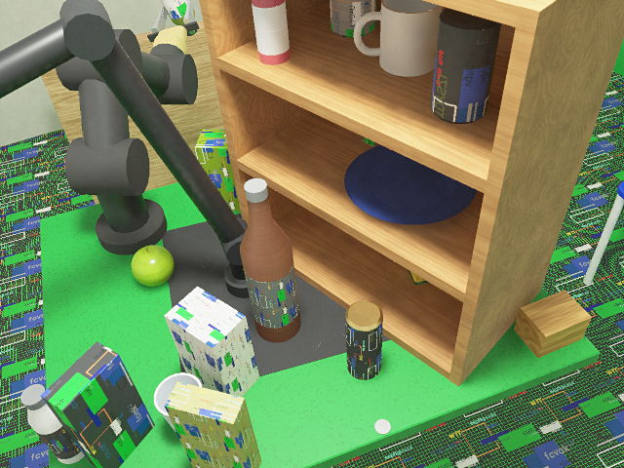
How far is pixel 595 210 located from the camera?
246.4 centimetres

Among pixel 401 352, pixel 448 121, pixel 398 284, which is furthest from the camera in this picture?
pixel 398 284

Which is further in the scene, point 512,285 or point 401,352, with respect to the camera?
point 401,352

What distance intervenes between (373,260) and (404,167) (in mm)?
197

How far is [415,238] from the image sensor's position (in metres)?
0.816

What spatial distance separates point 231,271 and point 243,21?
416 mm

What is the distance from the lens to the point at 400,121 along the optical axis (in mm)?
699

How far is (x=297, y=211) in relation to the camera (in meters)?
1.150

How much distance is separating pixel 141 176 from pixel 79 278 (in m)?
0.225

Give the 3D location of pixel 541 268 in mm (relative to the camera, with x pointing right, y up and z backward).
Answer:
(363, -55, -916)

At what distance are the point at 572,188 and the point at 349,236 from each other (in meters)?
0.406

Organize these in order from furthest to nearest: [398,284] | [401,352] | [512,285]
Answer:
[398,284]
[401,352]
[512,285]

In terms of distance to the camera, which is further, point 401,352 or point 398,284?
point 398,284

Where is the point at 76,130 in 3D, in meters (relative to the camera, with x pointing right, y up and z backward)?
(-0.968, 0.427, -2.385)

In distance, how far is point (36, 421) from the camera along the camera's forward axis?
2.449ft

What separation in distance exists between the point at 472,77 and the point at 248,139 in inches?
17.17

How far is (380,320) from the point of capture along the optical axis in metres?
0.807

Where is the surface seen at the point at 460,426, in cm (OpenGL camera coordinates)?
(46.3, -60.0, -180.7)

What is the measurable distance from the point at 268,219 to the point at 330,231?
0.321 metres

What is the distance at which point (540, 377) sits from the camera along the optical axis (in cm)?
88.1

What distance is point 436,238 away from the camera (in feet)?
2.668

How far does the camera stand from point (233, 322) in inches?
31.03

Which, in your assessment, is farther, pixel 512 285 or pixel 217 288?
pixel 217 288
